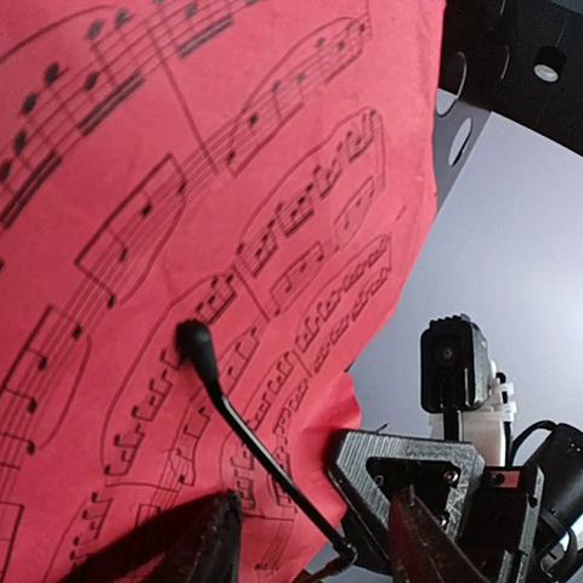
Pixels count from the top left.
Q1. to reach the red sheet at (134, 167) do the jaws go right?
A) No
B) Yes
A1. A

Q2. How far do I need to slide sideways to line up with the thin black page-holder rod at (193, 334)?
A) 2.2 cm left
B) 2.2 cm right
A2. A

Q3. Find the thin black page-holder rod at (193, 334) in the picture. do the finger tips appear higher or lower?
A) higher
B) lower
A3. B

